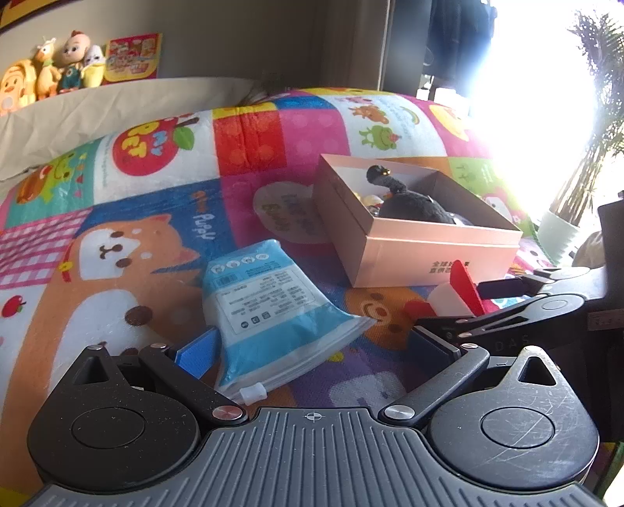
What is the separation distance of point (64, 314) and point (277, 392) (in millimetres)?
179

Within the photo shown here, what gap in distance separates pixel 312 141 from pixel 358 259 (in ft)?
0.808

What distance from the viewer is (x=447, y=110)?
538mm

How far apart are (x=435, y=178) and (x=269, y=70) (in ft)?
3.159

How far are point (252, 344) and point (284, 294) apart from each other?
0.036m

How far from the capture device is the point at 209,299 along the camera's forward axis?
0.159 meters

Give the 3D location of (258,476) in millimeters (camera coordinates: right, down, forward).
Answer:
(-10, 40, 42)

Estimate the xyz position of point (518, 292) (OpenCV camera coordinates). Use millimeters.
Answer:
(191, 33, 220)

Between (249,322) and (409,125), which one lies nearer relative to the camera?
(249,322)

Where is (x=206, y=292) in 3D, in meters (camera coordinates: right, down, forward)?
(-0.063, 0.021, 0.164)

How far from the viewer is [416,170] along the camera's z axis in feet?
1.348

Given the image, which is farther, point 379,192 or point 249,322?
point 379,192

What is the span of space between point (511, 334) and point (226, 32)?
130.3 centimetres

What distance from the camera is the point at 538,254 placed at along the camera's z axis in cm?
41.0

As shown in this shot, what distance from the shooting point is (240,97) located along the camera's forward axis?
867 mm

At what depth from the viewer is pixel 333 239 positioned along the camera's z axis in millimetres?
311

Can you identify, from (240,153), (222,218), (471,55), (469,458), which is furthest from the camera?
(471,55)

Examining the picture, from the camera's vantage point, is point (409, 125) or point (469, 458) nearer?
point (469, 458)

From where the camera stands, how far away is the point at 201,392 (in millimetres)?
69

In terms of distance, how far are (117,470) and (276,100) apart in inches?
19.85

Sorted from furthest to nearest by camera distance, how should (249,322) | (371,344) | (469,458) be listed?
(371,344)
(249,322)
(469,458)

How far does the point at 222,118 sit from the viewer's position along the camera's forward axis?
1.257ft

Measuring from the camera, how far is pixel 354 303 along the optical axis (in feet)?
0.773
